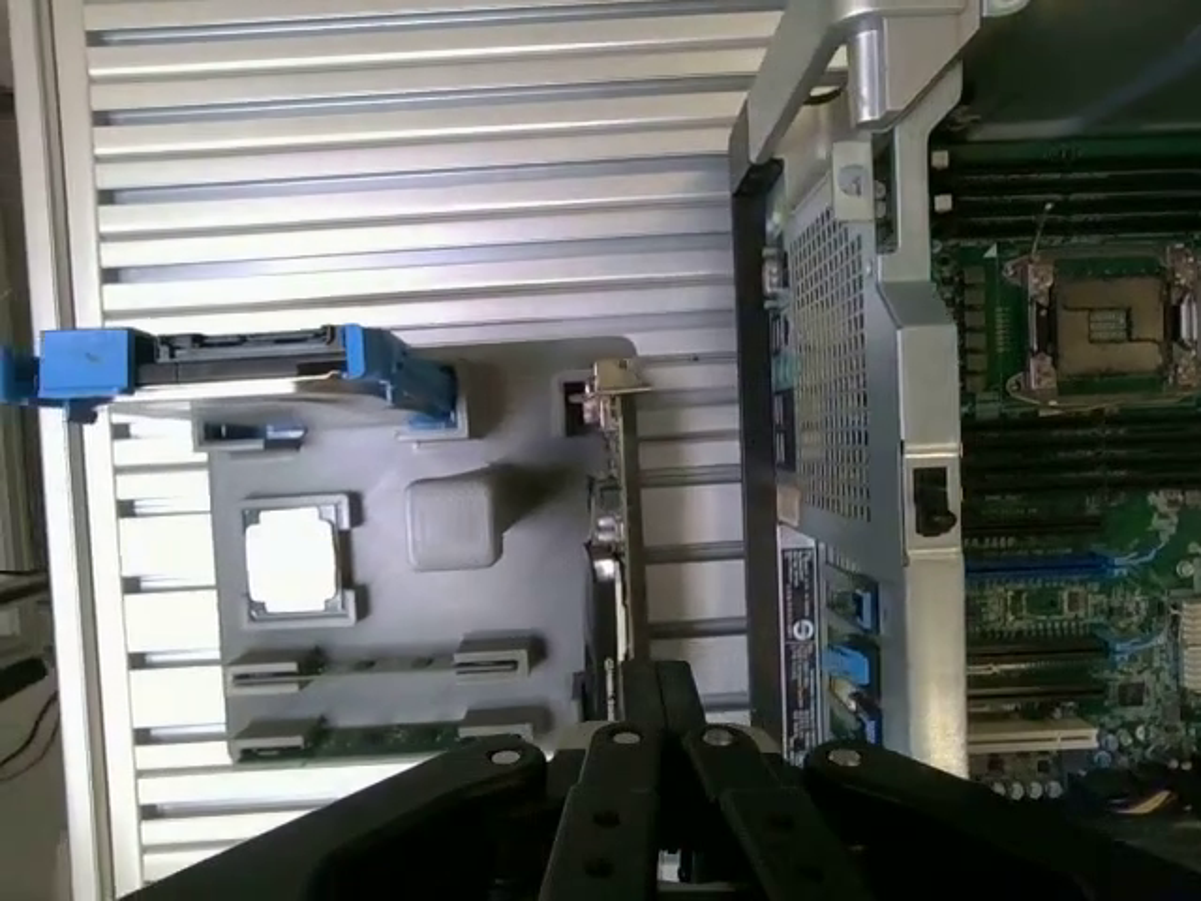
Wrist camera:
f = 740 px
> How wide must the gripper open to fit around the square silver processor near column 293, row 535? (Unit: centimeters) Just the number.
4.7
